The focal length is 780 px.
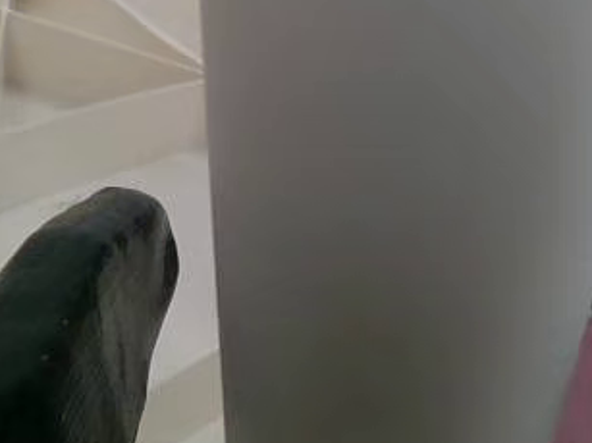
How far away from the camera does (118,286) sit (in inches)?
3.15

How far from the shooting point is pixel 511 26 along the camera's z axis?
0.194 ft

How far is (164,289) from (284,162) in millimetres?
39

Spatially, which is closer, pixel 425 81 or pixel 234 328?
pixel 425 81

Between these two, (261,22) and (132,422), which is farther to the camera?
(132,422)

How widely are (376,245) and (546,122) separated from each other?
1.7cm

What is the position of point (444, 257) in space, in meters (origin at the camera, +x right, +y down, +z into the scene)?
(0.012, 0.003, 0.066)

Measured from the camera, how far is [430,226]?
0.07 meters

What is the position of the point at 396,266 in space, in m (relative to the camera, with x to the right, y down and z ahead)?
(0.009, 0.004, 0.067)

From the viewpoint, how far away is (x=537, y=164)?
0.201 feet

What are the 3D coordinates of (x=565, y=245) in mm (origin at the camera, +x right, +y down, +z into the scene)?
(23, 2, 66)

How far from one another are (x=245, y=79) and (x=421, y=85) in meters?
0.01

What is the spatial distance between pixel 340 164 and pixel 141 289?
3.4 centimetres

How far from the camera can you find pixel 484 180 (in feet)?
0.20

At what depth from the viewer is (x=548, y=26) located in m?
0.06

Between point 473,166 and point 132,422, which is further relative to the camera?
point 132,422

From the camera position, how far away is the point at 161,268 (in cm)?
9.6

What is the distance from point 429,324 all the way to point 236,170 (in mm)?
22

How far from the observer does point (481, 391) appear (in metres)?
0.07

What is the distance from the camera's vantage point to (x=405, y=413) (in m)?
0.07
